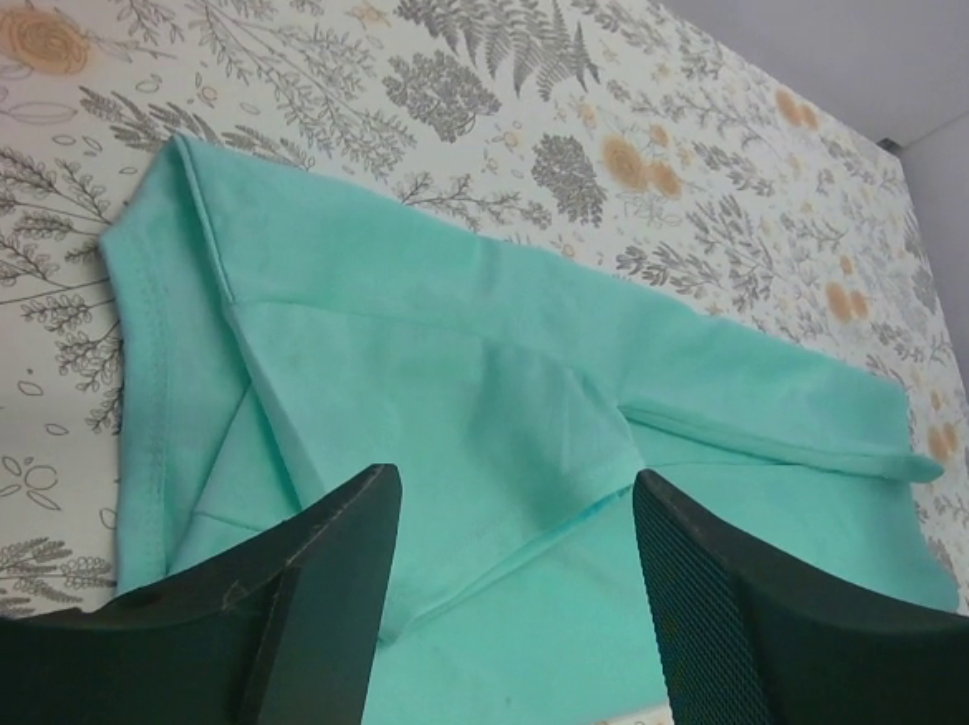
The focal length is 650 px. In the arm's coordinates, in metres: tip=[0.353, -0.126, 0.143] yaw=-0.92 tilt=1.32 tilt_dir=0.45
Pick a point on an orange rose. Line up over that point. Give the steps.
Orange rose: pixel (38, 40)
Where the gripper would land: (309, 548)
Gap right in the picture ≈ -0.124 m
Gap up in the picture ≈ 0.172 m
Picture right, in the arm's axes = (cos(yaw), sin(yaw)) = (cos(-0.92), sin(-0.92)) = (0.606, -0.796)
Picture up, in the arm's axes = (-sin(yaw), cos(yaw)) = (0.796, 0.606)
Move = gap right × picture right + gap up × picture up = -0.124 × (0.606, -0.796) + 0.172 × (0.796, 0.606) = (0.062, 0.203) m
New position = tip + move = (0.353, -0.126) + (0.062, 0.203) = (0.415, 0.077) m
Distance to move = √(0.062² + 0.203²) = 0.212 m
Lined up before the move (within 0.02 m)? 0.212 ≥ 0.02, so no
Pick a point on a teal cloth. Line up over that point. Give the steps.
Teal cloth: pixel (322, 331)
Where the gripper would land: (309, 548)
Gap right in the picture ≈ -0.006 m
Gap up in the picture ≈ 0.089 m
Picture right, in the arm's axes = (cos(yaw), sin(yaw)) = (cos(-0.92), sin(-0.92)) = (0.606, -0.796)
Picture up, in the arm's axes = (-sin(yaw), cos(yaw)) = (0.796, 0.606)
Move = gap right × picture right + gap up × picture up = -0.006 × (0.606, -0.796) + 0.089 × (0.796, 0.606) = (0.067, 0.059) m
New position = tip + move = (0.353, -0.126) + (0.067, 0.059) = (0.420, -0.067) m
Distance to move = √(0.067² + 0.059²) = 0.089 m
Lined up before the move (within 0.02 m)? 0.089 ≥ 0.02, so no
